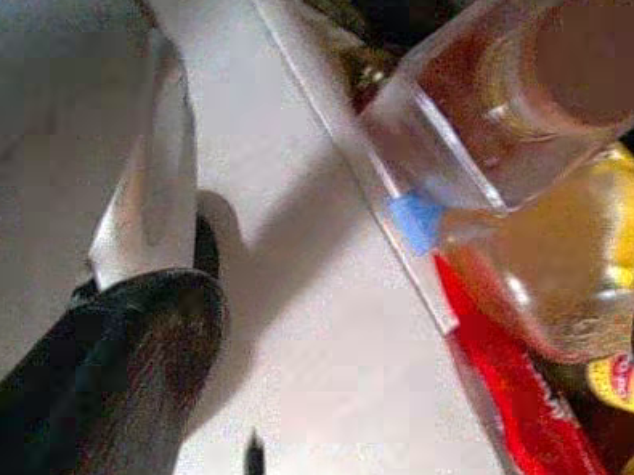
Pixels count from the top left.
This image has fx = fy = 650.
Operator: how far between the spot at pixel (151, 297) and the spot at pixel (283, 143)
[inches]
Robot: 21.0
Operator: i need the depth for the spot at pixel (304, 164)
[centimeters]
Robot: 61.2
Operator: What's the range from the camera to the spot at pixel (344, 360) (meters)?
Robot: 0.624
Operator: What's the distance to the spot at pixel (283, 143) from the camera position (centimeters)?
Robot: 60.9
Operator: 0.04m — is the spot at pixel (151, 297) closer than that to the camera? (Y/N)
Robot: N
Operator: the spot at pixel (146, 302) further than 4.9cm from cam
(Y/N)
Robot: Y
